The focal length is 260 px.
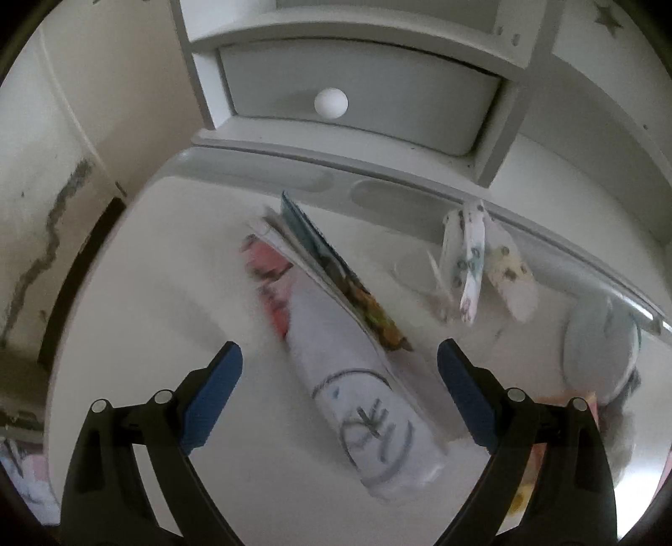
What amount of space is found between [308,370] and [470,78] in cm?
18.4

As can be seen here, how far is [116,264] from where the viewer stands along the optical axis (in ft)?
0.464

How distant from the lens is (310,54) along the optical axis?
0.127m

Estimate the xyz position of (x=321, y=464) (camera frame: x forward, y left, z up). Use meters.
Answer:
(0.095, 0.007, -0.088)

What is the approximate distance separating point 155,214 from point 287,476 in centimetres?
19.5

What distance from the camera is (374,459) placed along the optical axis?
8.3cm

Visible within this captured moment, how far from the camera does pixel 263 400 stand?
0.108 m

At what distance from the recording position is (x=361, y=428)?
0.294 ft

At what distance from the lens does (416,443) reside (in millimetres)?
81

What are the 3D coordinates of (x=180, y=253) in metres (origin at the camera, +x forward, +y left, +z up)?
(0.144, 0.100, 0.013)

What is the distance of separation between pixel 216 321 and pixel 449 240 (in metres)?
0.130

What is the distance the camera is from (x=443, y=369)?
97 millimetres

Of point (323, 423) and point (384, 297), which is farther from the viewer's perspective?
point (384, 297)

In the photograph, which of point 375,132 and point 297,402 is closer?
point 297,402

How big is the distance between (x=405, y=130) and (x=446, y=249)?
0.104 metres

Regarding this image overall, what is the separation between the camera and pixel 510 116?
0.349 ft

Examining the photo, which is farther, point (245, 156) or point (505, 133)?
point (245, 156)
